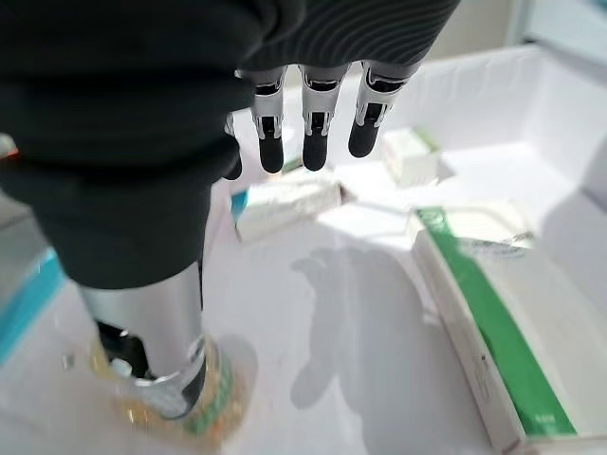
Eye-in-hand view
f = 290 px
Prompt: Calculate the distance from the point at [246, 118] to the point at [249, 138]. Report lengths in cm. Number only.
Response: 2.4

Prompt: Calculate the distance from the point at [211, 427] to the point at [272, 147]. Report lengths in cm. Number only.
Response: 15.9

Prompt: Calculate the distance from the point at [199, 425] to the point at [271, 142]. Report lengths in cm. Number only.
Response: 15.9

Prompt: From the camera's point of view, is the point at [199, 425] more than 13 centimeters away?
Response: Yes

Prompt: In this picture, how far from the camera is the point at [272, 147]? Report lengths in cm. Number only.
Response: 15.2

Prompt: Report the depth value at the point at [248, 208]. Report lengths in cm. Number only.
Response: 28.5

